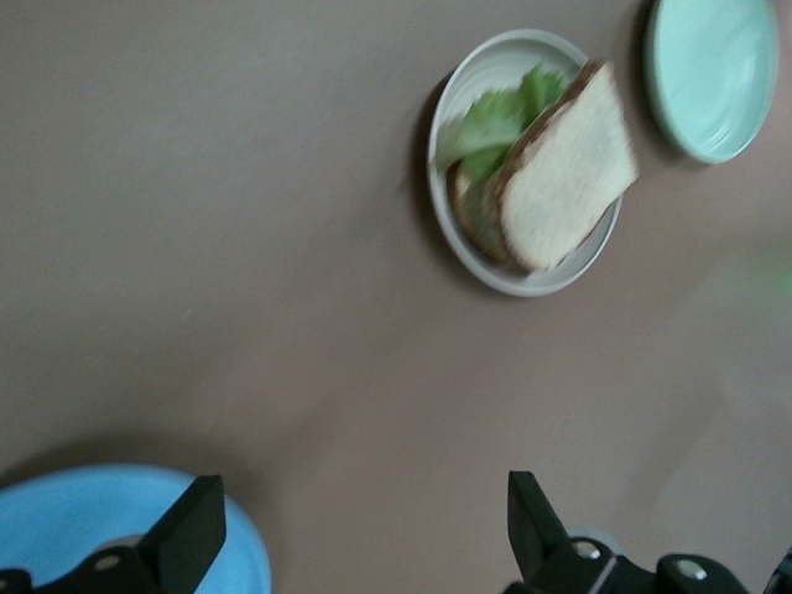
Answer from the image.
Am I, at my fingertips, closer than 48 cm to the blue plate seen at column 64, row 514?
Yes.
